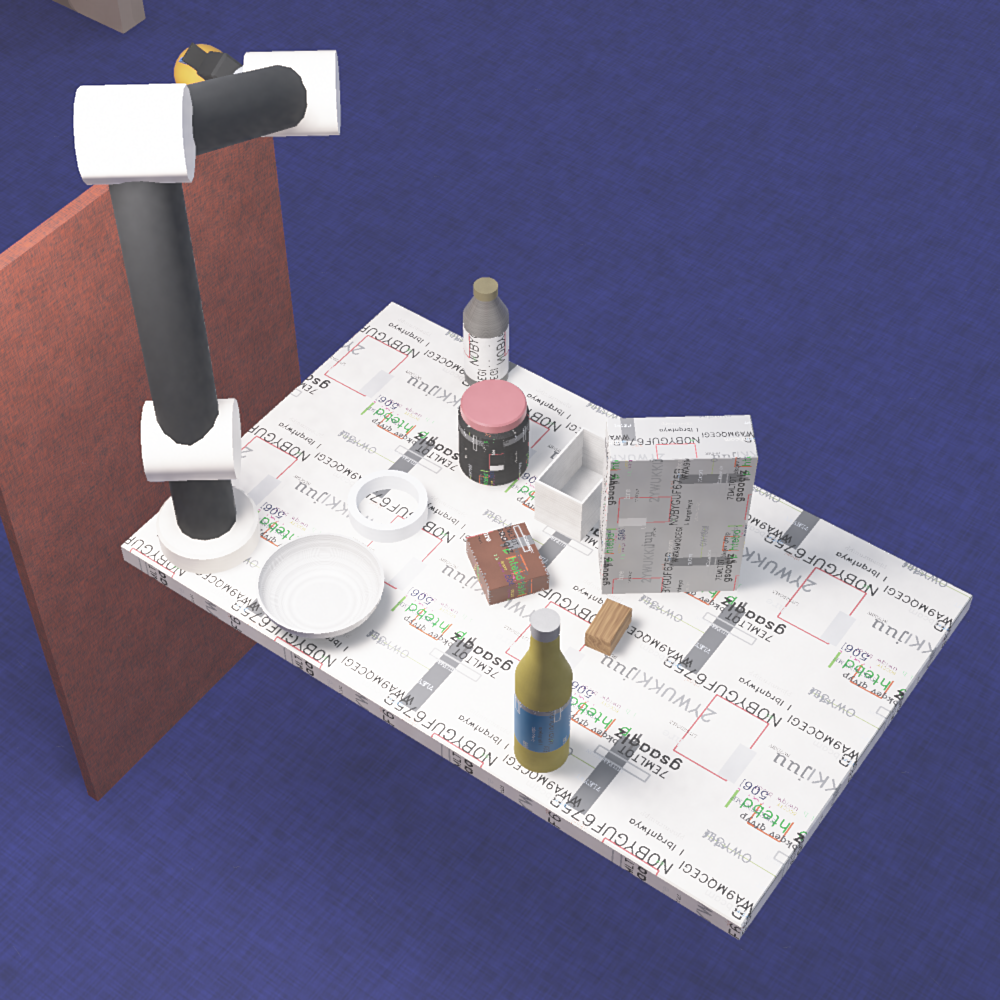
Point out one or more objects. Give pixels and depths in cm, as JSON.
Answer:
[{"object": "box", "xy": [675, 503], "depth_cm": 200.5}]

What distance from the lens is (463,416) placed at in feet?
7.122

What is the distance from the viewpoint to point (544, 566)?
6.932 ft

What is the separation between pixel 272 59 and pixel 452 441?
0.533m

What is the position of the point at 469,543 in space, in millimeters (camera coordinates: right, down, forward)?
(-36, 51, 2135)

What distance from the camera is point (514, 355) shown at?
3.440 metres

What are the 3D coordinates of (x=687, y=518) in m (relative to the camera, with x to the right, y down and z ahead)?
(0.207, 0.020, 2.025)

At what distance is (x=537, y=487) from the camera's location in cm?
215.2

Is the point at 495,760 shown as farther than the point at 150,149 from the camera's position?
Yes

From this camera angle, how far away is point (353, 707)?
2916 mm

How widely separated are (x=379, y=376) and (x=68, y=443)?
0.404 metres

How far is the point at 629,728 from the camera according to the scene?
78.78 inches

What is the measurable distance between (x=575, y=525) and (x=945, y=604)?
1.433ft

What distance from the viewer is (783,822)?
1.924 metres

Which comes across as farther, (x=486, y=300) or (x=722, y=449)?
(x=486, y=300)

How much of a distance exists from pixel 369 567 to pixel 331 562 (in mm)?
50

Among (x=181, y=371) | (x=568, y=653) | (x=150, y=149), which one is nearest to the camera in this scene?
(x=150, y=149)

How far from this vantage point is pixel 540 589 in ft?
6.960
